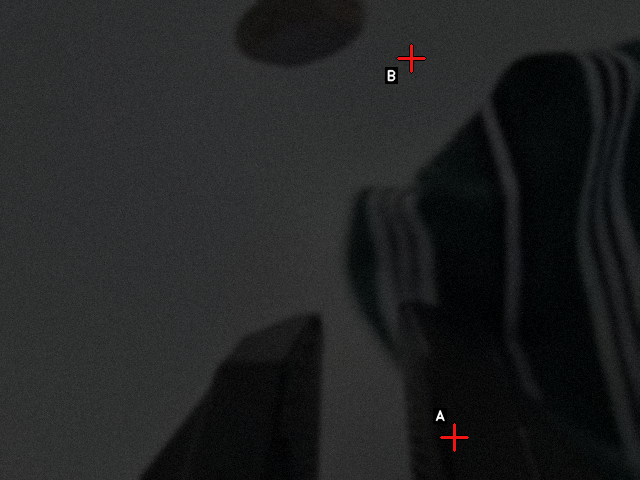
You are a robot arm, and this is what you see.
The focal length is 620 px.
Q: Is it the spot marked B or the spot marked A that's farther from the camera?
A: the spot marked B
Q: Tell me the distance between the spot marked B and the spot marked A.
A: 245 millimeters
